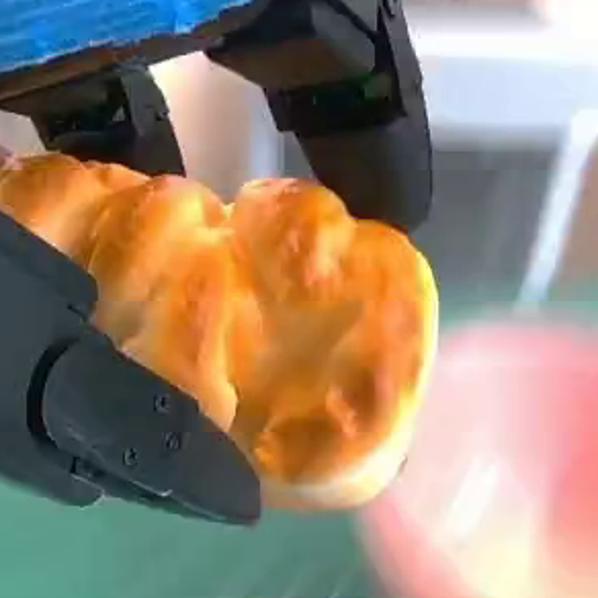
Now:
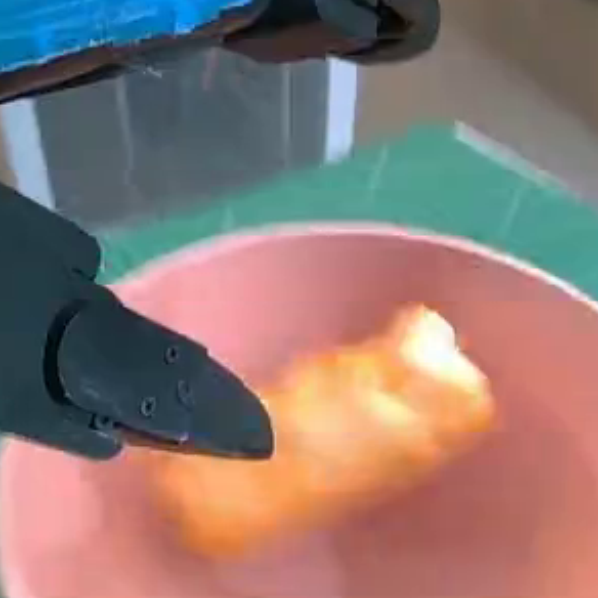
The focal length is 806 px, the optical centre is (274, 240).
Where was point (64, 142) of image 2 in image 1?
hidden
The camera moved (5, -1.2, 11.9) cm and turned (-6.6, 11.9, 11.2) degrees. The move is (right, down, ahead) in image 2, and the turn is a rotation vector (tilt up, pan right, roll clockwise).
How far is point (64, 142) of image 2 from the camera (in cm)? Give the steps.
In image 1: hidden, so can't triangulate
Depth ~ 123.1 cm
